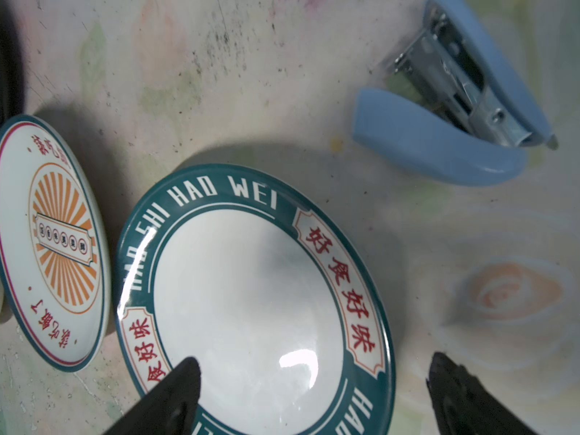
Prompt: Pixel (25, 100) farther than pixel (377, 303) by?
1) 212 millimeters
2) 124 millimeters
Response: 2) 124 millimeters

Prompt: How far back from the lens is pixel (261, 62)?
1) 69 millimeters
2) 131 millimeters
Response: 2) 131 millimeters

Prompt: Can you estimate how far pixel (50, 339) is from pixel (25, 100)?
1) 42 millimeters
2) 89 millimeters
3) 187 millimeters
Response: 3) 187 millimeters

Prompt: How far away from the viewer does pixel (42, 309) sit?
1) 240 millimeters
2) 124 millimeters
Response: 1) 240 millimeters

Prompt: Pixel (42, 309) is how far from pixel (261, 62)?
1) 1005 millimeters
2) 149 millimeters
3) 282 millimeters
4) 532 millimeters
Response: 3) 282 millimeters

